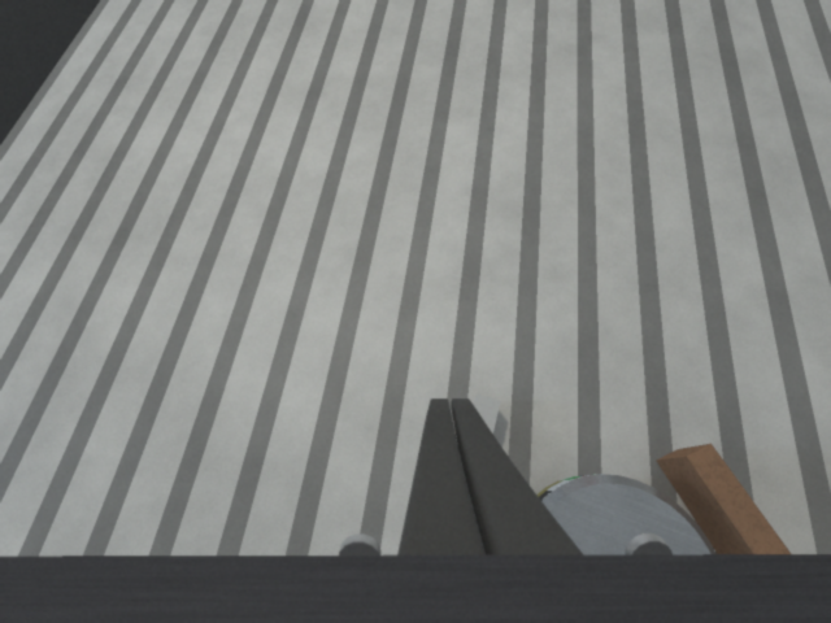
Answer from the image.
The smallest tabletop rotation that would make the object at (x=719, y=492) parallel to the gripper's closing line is 66 deg.
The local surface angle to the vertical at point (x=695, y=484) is 0 deg.
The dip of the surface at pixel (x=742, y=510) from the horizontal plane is 0 deg.
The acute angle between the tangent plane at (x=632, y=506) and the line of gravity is 90 deg.
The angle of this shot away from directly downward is 24 deg.
